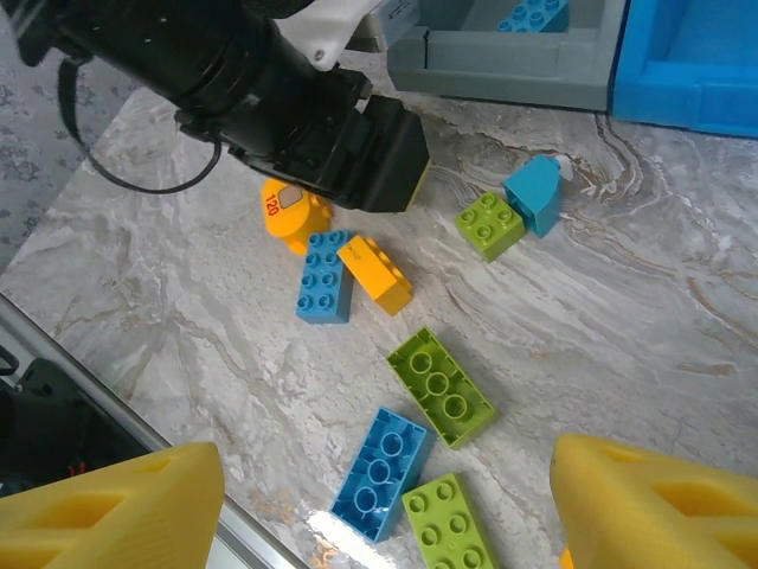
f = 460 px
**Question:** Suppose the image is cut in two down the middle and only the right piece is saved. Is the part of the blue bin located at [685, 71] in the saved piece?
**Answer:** Yes.

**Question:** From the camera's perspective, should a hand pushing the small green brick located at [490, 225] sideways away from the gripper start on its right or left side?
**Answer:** Left.

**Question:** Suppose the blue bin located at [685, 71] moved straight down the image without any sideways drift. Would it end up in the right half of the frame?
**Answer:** Yes.

